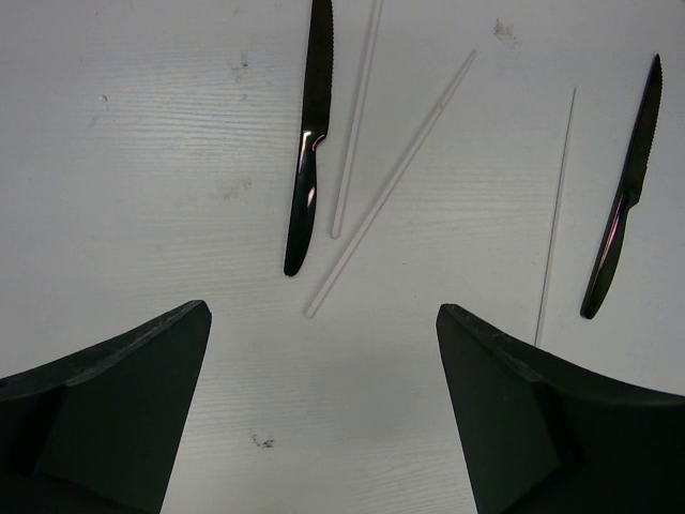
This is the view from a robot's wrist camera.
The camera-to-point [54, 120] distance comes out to 10.7 inches.
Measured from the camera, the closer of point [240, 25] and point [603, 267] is point [240, 25].
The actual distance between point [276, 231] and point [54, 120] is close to 6.4 inches.
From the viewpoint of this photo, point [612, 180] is 13.1 inches away.
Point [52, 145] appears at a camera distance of 10.7 inches.
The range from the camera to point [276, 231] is 11.7 inches.
